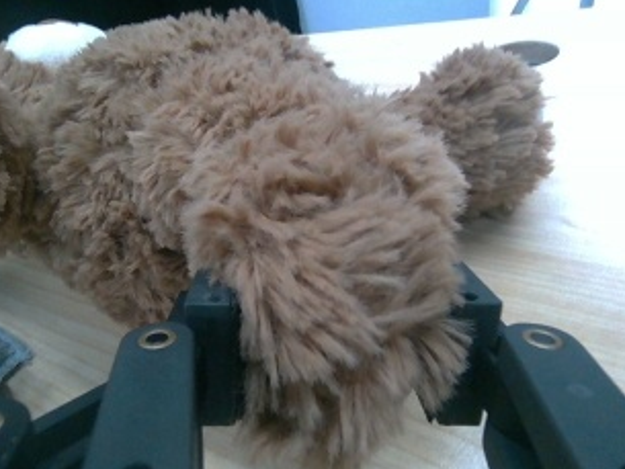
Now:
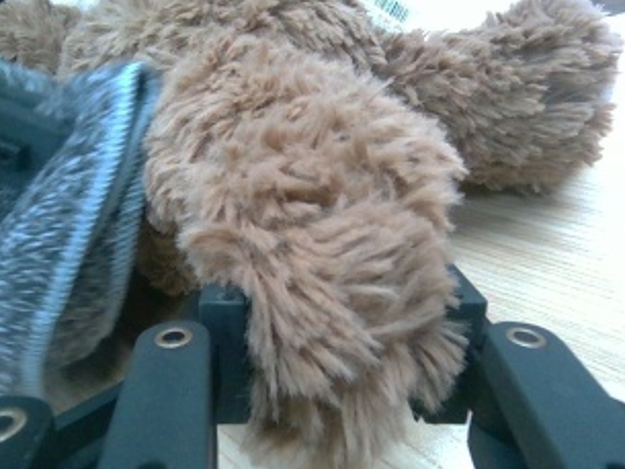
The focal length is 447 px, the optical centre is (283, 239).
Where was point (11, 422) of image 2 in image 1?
on the gripper
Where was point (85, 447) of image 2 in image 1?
on the gripper
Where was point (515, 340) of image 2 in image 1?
on the gripper
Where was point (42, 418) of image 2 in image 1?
on the gripper
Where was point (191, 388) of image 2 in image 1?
on the gripper
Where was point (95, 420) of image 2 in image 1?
on the gripper
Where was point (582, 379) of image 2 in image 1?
on the gripper
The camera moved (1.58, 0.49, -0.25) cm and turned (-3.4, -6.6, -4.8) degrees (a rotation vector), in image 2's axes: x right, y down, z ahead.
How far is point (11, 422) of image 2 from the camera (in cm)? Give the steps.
Same point in image 1: it moves with the camera, so can't triangulate
Estimated depth ≈ 5.9 cm
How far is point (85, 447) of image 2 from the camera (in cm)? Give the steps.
Same point in image 1: it moves with the camera, so can't triangulate
Estimated depth ≈ 6.6 cm
